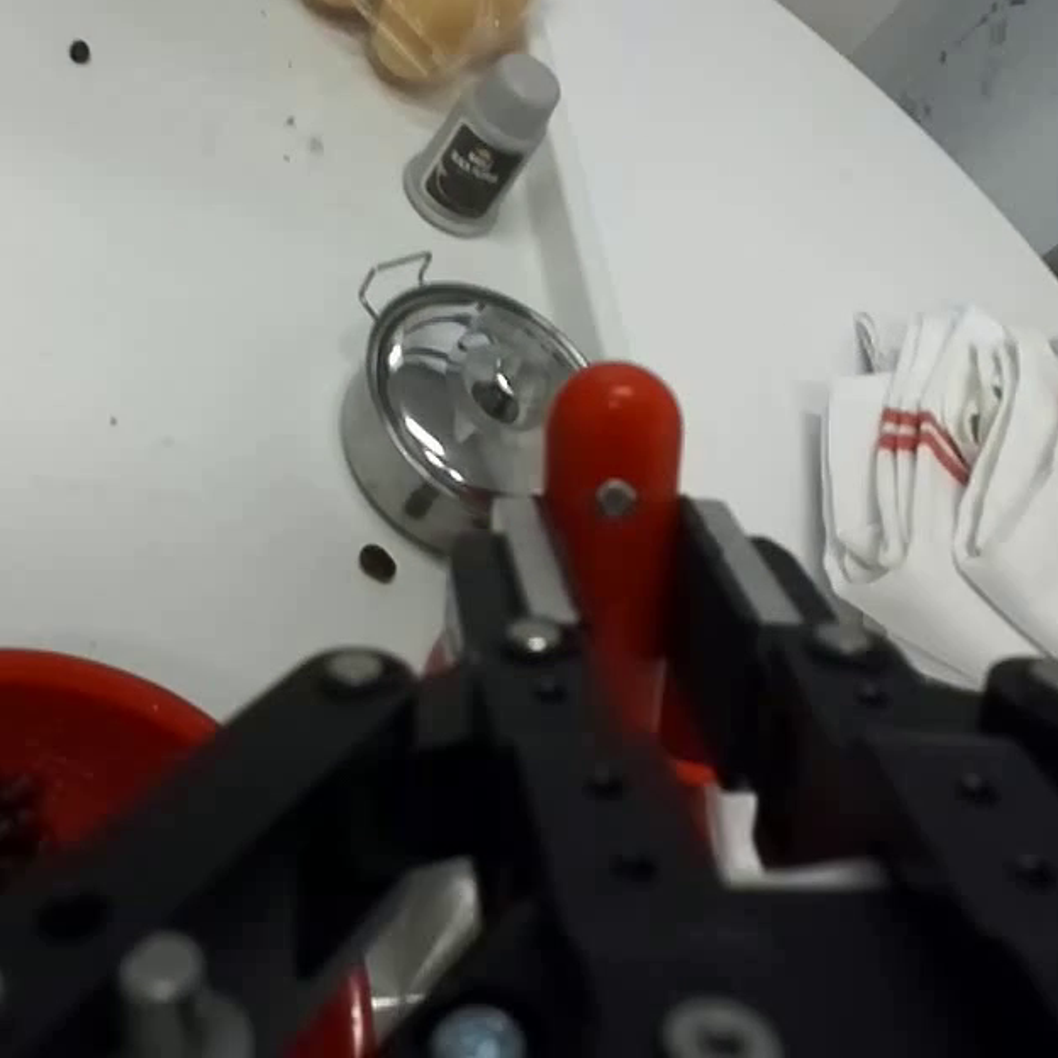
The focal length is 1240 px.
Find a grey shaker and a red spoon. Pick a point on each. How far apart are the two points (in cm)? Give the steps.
Grey shaker: at (485, 143), depth: about 49.0 cm
Red spoon: at (616, 463), depth: about 16.2 cm
Gap across the image: about 12.2 cm
Depth gap = 49.0 - 16.2 = 32.8 cm
Total distance = sqrt(gap across the image^2 + depth gap^2) = sqrt(12.2^2 + 32.8^2) = 35.0 cm
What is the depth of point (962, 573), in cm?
46.7
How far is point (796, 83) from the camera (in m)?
0.73
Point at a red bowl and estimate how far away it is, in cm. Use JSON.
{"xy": [4, 721], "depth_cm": 29.6}
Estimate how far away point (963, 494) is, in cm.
48.5
